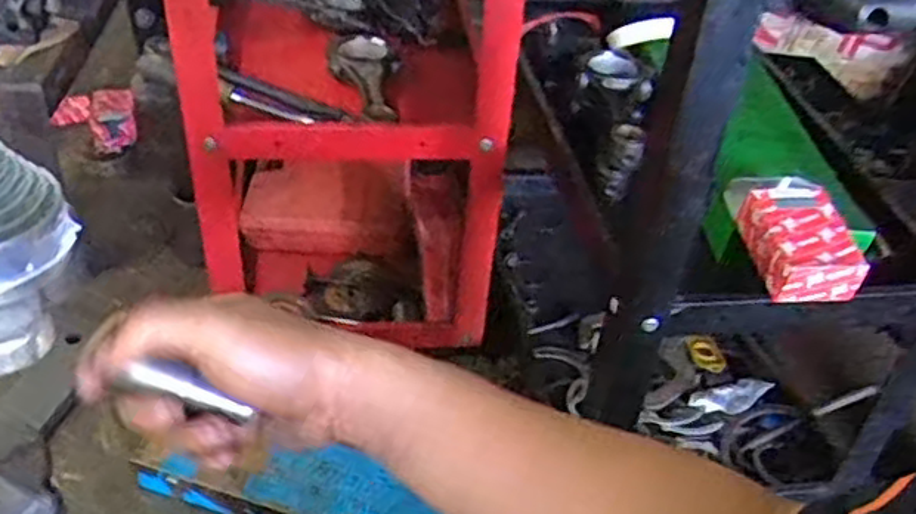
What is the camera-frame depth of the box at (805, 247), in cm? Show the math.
Edge pixels: (768, 177), (830, 301)
Real size across the line of sight ≈ 12.9 cm
Size in the image = √((830 − 768)² + (301 − 177)²) = 139 px
Focal length ≈ 870 px
Depth = focal length × real size / size in the image = 870 × 12.9 / 139 = 80.7 cm
